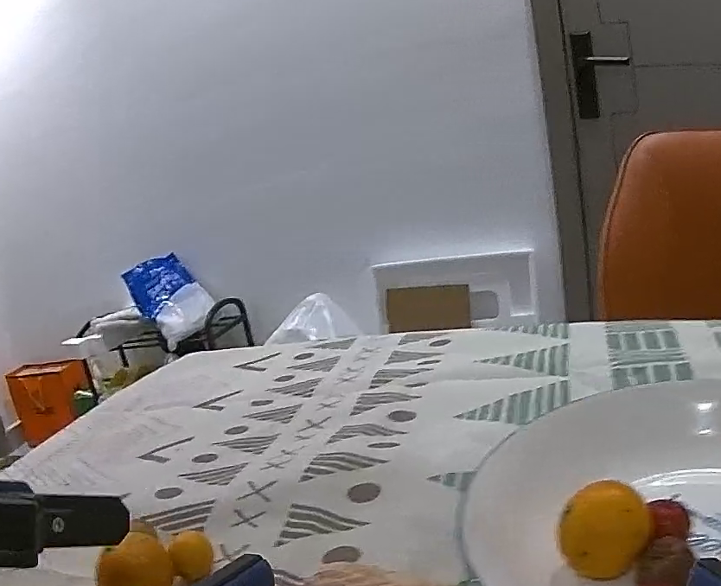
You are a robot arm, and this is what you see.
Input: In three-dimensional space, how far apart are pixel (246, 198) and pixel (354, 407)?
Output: 5.3 ft
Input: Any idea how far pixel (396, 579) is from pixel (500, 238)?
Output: 5.1 ft
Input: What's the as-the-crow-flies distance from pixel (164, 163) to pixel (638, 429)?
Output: 6.6 ft
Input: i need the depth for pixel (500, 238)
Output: 5.7 ft
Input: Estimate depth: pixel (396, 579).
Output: 0.8 ft
